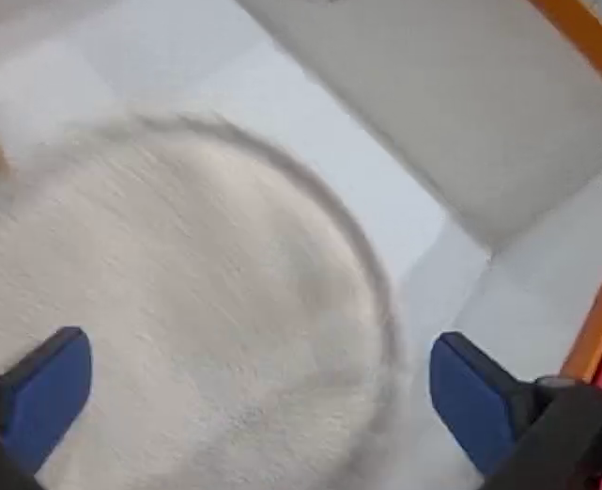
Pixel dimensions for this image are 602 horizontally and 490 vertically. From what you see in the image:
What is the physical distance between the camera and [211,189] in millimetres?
254

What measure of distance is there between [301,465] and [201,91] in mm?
151

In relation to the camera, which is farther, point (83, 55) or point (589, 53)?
point (83, 55)

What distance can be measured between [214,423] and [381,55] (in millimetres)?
156

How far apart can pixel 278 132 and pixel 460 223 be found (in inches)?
3.47

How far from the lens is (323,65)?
0.972 feet

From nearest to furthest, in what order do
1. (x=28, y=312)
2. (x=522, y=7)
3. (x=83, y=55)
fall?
1. (x=28, y=312)
2. (x=522, y=7)
3. (x=83, y=55)

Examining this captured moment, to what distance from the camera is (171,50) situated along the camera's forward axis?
0.282 metres

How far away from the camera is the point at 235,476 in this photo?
216 mm

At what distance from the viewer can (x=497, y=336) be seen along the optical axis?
0.728ft

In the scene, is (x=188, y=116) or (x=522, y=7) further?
(x=188, y=116)

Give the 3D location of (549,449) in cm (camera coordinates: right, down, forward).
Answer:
(2.9, 2.4, 7.5)

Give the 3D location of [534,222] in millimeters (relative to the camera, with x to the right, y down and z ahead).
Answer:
(95, -8, 277)

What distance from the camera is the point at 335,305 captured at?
0.842 feet

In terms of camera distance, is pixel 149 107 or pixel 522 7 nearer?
pixel 522 7

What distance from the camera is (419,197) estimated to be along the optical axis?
11.85 inches

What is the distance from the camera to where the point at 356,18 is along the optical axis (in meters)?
0.271

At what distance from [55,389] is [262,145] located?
0.176m

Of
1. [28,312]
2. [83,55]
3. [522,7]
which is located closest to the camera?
[28,312]

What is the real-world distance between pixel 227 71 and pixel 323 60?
0.135ft

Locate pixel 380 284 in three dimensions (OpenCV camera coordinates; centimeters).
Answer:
(3.1, 1.5, 27.0)

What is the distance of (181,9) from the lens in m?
0.293

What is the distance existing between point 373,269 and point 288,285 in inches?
1.50
